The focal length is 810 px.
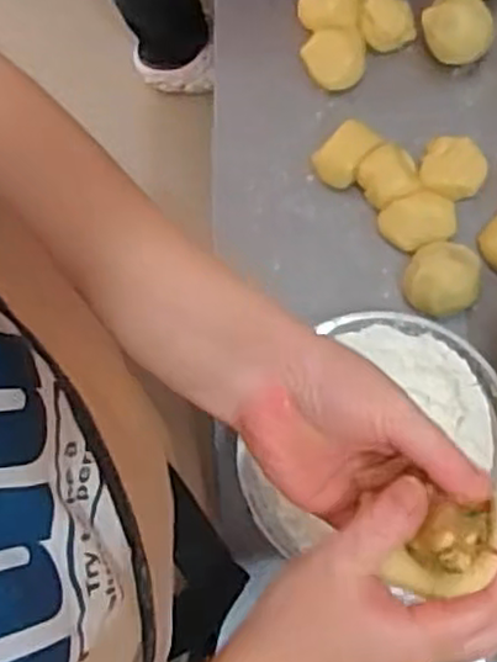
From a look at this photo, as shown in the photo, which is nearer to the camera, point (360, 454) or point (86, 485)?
point (86, 485)

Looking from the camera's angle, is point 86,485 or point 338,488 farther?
point 338,488

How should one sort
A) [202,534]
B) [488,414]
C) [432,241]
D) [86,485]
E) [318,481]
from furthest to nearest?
[432,241] > [488,414] > [202,534] > [318,481] > [86,485]

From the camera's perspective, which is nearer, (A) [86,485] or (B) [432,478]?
(A) [86,485]

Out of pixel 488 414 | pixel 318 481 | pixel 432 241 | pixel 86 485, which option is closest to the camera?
pixel 86 485

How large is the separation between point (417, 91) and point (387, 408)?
0.387 metres

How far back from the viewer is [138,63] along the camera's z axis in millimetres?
1540

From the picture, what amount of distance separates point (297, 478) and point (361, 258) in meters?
0.297

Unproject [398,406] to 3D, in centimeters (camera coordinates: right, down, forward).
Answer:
(6.9, 3.4, 36.5)

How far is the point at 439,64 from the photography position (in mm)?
664

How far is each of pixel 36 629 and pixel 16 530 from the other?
32mm

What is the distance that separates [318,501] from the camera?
394 mm

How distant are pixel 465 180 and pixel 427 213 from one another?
0.043 metres

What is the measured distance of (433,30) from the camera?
0.646 meters

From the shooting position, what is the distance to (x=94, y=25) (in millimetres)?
1673

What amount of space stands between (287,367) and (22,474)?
0.136 m

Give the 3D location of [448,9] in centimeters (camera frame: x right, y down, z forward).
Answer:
(15.8, -25.3, 63.3)

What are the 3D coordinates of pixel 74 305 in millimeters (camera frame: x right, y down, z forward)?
(-75, -11, 368)

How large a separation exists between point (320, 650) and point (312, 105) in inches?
18.15

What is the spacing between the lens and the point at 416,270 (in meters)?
0.599

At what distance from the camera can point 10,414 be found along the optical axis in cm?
27.2

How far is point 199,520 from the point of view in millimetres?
474

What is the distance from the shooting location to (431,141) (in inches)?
25.44
